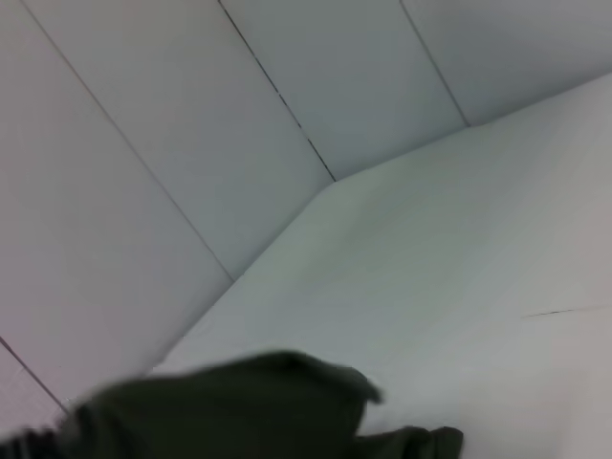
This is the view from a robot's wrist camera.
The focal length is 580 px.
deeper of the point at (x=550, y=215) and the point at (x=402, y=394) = The point at (x=550, y=215).
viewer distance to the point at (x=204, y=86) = 1179 mm.
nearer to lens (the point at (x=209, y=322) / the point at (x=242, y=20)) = The point at (x=209, y=322).
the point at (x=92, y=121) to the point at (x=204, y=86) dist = 252 mm.
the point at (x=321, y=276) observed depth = 890 mm.
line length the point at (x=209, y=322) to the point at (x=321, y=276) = 255 mm.
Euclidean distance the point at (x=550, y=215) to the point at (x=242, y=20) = 836 mm.
